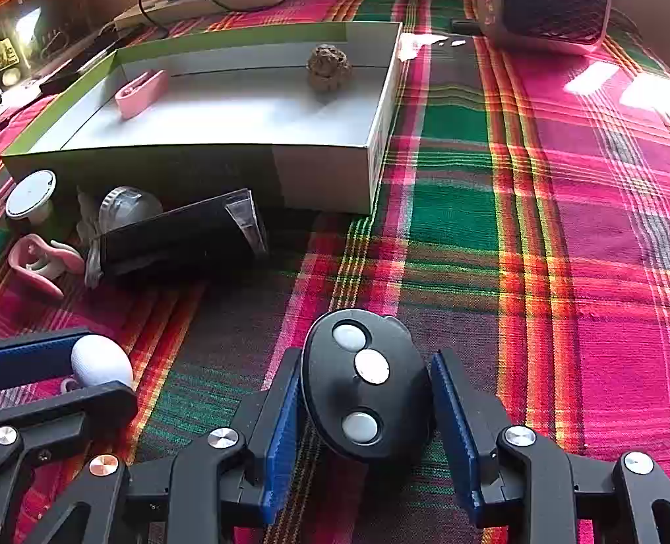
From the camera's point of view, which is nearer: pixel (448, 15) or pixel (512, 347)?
Pretty sure it's pixel (512, 347).
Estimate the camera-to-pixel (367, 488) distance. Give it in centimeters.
Close to 11 cm.
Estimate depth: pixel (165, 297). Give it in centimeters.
I'd estimate 16 cm.
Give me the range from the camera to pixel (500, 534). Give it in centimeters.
That's 9 cm.
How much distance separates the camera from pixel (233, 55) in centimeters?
I'd estimate 26 cm.
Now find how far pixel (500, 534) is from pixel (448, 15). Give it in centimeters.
Close to 42 cm.
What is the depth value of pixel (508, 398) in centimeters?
That's 12 cm.
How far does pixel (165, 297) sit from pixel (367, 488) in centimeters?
Close to 11 cm.
